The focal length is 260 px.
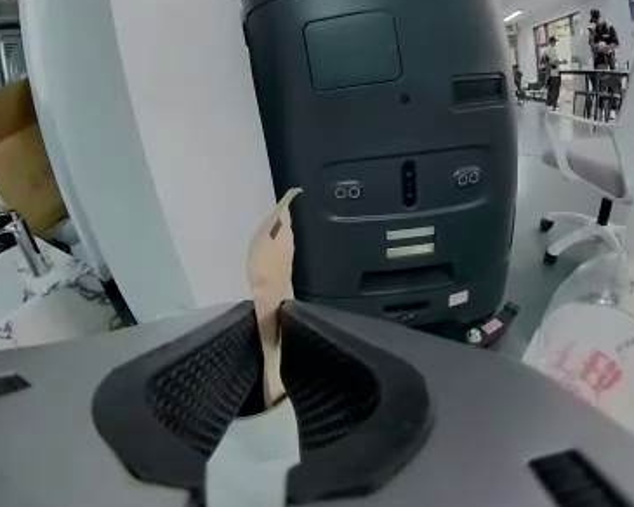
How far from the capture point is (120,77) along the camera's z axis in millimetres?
157

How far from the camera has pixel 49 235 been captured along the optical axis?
2.912 feet

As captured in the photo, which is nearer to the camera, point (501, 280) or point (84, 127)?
point (84, 127)

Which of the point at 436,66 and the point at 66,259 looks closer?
the point at 436,66

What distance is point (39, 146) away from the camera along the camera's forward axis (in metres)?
0.70

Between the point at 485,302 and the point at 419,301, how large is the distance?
19.0cm

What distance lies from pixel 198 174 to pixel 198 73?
4.93 inches

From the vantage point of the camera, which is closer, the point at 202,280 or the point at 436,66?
the point at 202,280

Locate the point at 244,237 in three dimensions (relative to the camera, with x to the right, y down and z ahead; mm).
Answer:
(-108, -22, 387)

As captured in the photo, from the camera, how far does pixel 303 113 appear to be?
1.346 ft

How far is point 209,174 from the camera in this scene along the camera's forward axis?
29.1 cm

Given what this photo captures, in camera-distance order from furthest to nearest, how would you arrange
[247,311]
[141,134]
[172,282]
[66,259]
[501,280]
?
[501,280], [66,259], [172,282], [141,134], [247,311]

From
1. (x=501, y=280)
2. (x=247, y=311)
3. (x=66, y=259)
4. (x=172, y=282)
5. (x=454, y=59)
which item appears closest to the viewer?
(x=247, y=311)

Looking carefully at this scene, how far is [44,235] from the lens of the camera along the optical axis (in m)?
0.84

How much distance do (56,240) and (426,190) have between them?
1.59 metres

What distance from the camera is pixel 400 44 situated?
337 millimetres

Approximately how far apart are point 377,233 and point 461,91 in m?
0.30

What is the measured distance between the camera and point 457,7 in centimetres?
30.1

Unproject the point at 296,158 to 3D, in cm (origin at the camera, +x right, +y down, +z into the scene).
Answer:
(-3.6, -17.2, 46.0)

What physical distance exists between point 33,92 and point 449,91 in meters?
1.37

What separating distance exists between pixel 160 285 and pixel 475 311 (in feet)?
2.28

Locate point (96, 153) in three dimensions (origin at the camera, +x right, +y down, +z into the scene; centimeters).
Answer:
(-25.5, -10.2, 22.4)

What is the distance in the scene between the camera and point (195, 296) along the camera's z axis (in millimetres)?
301
